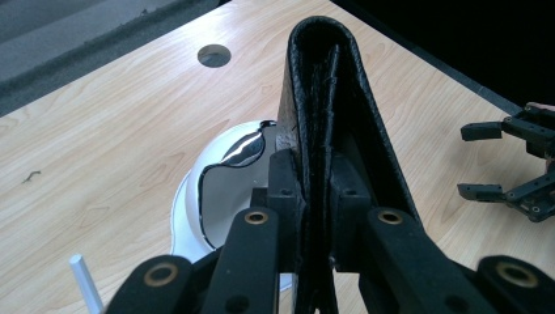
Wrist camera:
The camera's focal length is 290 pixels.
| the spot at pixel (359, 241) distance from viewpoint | 77 mm. |
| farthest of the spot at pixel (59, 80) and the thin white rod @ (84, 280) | The spot at pixel (59, 80). |
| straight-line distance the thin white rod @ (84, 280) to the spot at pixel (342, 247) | 179 mm. |
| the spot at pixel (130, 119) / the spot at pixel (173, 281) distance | 350 mm. |
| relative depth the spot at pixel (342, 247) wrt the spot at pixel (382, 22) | -1253 mm. |
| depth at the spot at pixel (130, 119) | 355 mm. |
